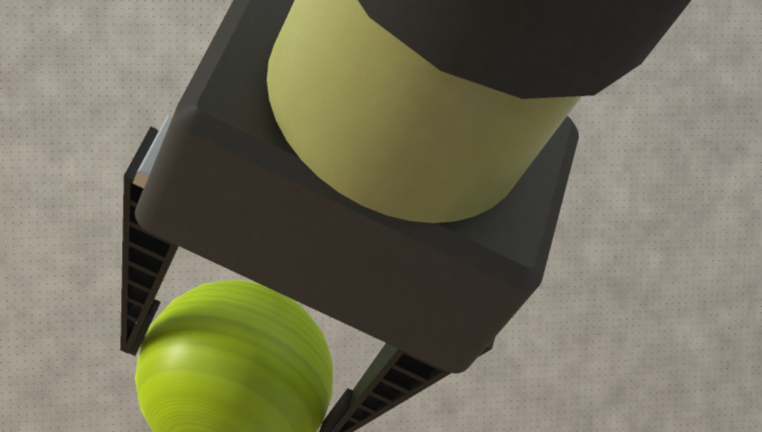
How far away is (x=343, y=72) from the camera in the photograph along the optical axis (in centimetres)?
28.2

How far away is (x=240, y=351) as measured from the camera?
1.339ft

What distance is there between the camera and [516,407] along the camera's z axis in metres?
2.636

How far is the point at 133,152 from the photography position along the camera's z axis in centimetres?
240.8

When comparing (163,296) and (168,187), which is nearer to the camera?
(168,187)

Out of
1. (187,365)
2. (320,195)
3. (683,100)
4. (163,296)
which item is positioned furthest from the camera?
(683,100)

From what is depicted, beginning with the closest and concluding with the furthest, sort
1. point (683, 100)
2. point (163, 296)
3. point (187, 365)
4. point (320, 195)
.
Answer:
1. point (320, 195)
2. point (187, 365)
3. point (163, 296)
4. point (683, 100)

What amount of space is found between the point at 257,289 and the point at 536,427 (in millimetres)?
2280

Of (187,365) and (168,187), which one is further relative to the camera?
(187,365)

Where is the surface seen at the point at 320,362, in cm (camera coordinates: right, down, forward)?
(-1.8, 4.4, 42.3)

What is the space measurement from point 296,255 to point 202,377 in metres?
0.093

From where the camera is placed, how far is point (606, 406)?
267.8 centimetres

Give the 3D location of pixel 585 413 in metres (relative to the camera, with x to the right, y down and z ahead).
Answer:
(0.386, 0.372, 2.670)

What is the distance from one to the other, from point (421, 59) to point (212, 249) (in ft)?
0.295

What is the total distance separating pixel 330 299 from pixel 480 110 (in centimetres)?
8.0

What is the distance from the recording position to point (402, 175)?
0.293 metres

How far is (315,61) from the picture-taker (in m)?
0.288

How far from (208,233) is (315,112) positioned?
52 millimetres

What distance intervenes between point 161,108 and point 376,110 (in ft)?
7.105

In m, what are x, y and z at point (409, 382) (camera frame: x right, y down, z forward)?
(0.008, 0.047, 0.397)

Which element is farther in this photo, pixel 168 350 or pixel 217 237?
pixel 168 350

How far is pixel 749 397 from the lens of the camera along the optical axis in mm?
2747

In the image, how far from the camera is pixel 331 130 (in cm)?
29.3
